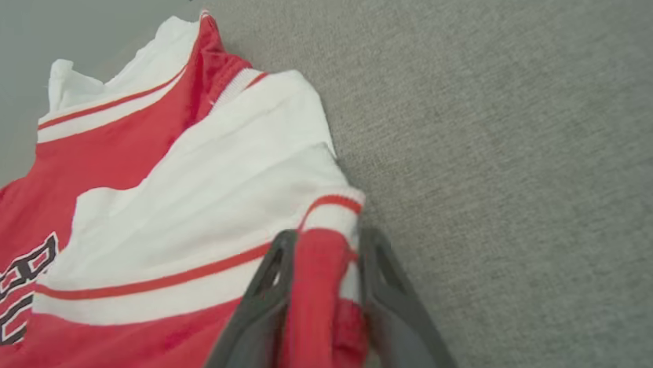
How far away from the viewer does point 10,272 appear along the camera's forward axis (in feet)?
0.677

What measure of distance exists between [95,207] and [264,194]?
105 mm

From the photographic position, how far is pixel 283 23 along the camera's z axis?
0.236 m

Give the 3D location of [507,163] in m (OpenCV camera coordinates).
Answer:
(0.058, -0.006, 0.126)

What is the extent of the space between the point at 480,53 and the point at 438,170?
54 mm

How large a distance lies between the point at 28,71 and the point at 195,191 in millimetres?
801

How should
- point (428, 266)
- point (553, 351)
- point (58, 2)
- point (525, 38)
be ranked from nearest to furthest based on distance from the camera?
point (553, 351)
point (428, 266)
point (525, 38)
point (58, 2)

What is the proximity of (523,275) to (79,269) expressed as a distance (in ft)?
0.544

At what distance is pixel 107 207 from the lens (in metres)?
0.181

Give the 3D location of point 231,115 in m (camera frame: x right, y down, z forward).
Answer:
(-0.043, -0.031, 0.176)

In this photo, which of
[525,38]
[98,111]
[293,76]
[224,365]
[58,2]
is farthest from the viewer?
[58,2]

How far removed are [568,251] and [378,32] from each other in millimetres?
129

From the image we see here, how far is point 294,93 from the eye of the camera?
172 mm

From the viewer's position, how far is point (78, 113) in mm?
235

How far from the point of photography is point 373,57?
18.0cm

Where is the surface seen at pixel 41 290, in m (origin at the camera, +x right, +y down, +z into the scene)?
(-0.121, 0.045, 0.155)

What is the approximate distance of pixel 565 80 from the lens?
134 millimetres

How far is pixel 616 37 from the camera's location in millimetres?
135

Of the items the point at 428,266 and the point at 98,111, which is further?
the point at 98,111

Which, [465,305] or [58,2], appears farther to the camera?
[58,2]

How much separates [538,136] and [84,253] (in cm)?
18.2

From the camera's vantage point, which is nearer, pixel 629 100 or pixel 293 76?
pixel 629 100

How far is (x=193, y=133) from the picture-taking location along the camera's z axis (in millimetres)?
179
